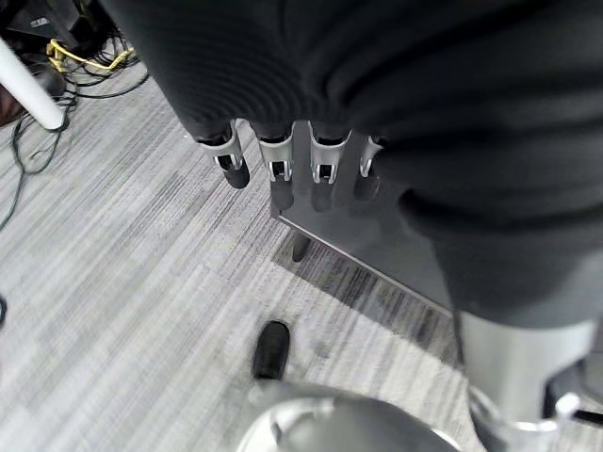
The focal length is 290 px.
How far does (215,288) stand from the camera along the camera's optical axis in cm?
62.1

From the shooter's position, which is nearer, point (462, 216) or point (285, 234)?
point (462, 216)

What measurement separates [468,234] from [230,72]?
65mm

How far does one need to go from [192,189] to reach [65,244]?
0.286 m

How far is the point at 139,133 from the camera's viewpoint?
73.8 cm

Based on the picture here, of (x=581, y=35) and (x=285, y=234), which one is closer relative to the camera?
(x=581, y=35)

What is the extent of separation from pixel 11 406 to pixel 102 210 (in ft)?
1.333

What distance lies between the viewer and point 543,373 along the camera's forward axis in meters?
0.085

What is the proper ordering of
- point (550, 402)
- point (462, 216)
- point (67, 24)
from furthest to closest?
1. point (67, 24)
2. point (550, 402)
3. point (462, 216)

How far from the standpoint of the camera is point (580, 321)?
0.072 meters

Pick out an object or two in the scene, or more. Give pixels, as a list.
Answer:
- floor (123, 255)

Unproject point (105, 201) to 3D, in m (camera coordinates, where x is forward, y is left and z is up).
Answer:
(0.671, 0.461, 0.098)

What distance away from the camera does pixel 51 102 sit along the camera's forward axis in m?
0.690

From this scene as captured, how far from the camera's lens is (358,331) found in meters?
0.617

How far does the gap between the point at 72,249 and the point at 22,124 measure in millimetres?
378

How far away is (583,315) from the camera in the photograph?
0.071 m

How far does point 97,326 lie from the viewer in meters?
0.584

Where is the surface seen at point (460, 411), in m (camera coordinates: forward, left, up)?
(0.584, -0.301, -0.332)
